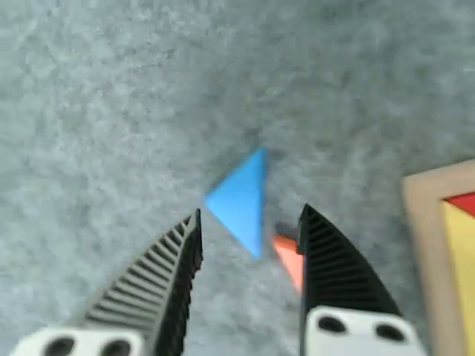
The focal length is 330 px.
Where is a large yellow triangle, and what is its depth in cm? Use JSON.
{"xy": [459, 222], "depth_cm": 13.5}
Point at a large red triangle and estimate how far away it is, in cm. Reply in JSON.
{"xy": [464, 202], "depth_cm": 13.2}
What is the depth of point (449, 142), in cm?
13.6
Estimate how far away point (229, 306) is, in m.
0.161
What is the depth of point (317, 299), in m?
0.083
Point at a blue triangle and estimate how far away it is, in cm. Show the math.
Location: (234, 202)
Endpoints: (205, 200), (262, 203)
Size in pixels = sqrt((262 - 205)^2 + (203 - 200)^2) = 57 px
Real size: about 2.4 cm
Depth = focal length * real size / size in pixels = 330 * 2.4 / 57 = 13.9 cm
